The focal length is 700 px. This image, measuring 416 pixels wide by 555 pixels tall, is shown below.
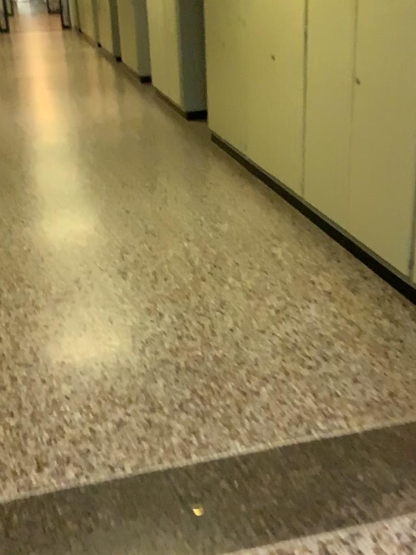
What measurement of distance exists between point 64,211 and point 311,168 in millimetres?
1772

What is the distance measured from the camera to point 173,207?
4.82m

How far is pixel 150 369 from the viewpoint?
2894 millimetres

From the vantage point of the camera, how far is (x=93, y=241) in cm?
433

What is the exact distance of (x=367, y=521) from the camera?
80.4 inches

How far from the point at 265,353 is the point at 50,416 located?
92 cm

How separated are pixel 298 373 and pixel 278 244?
1455 millimetres

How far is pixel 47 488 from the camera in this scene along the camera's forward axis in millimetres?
2241

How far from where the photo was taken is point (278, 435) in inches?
96.1

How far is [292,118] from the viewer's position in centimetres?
442

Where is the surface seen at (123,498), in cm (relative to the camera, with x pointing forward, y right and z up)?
(218, -26, -68)

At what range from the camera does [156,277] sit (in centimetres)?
377

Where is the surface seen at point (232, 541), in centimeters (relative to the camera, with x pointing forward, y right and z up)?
(200, 7, -74)

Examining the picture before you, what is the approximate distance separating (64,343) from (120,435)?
788mm

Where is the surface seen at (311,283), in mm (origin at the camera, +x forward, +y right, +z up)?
(3605, 535, -32)

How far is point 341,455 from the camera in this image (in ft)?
7.62
